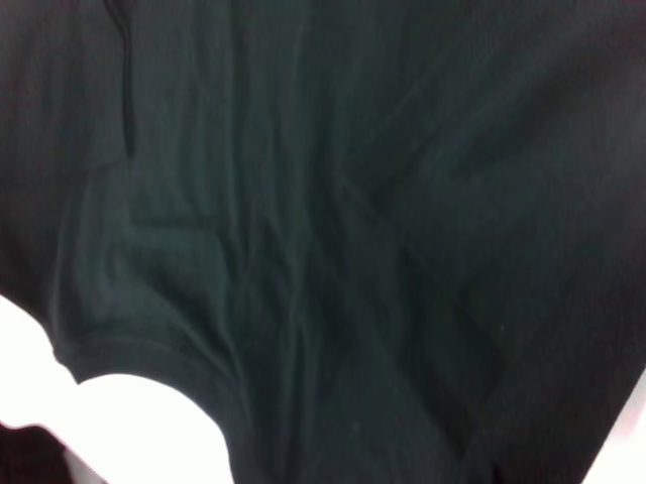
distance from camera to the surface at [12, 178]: 467 millimeters
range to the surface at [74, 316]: 398 millimeters
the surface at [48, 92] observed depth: 448 millimeters
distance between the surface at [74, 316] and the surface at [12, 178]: 140 millimeters
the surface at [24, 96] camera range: 462 millimeters
